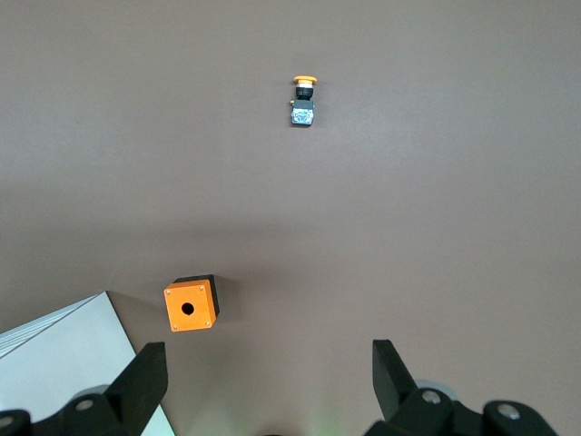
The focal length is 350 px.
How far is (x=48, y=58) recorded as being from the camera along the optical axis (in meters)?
0.608

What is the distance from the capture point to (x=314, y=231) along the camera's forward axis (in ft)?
2.094

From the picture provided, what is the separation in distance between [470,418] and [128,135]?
65.9 centimetres

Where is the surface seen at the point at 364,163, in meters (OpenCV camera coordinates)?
(0.126, -0.099, 0.618)

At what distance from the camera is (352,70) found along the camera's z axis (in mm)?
596

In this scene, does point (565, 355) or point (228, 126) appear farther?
point (565, 355)

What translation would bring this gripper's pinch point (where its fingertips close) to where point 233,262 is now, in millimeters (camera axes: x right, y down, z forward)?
(-98, 19, 487)

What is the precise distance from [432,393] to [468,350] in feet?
2.166

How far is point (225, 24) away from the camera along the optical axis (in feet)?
1.940

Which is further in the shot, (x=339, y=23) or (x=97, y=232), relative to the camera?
(x=97, y=232)

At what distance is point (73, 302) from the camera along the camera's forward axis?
0.672 metres

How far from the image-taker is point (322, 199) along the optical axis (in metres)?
0.629

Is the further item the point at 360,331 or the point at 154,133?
the point at 360,331

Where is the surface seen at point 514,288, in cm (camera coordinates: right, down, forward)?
(40.8, 12.7, 64.2)

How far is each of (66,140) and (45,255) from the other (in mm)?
223

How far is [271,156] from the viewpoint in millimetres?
621

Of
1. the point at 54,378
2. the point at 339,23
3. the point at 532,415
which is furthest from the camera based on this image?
the point at 339,23

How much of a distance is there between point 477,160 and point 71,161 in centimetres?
72.5

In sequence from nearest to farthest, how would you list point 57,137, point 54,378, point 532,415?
point 532,415 → point 54,378 → point 57,137

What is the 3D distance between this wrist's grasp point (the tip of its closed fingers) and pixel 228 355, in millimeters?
566

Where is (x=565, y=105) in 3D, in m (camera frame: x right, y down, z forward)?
(0.464, -0.193, 0.592)

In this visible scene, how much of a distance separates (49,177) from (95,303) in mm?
247

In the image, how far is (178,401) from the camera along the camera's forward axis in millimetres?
697

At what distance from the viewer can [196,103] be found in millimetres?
612

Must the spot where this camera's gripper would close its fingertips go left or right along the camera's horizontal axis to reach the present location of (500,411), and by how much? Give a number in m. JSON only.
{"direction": "right", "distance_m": 0.068}

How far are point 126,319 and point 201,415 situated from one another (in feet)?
0.806

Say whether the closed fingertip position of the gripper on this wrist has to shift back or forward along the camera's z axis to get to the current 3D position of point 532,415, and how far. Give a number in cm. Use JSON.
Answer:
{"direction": "back", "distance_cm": 6.9}
